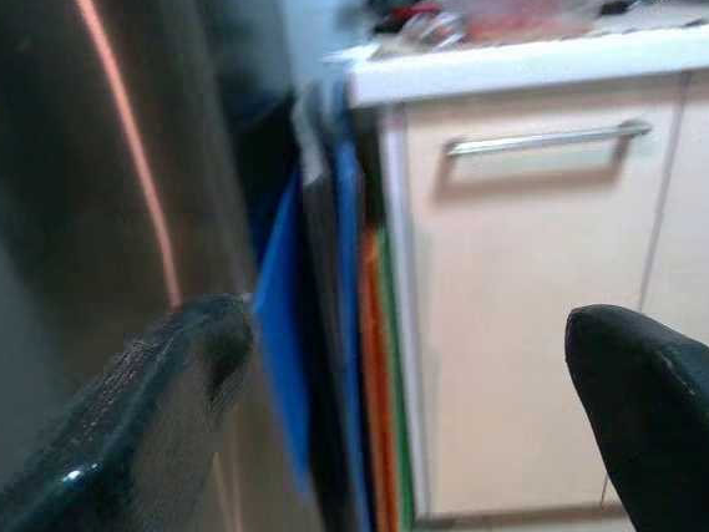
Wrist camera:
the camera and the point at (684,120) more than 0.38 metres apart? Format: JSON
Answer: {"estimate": true}
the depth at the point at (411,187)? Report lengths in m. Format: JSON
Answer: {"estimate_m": 0.56}
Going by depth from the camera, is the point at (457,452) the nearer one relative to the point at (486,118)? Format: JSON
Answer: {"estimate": false}
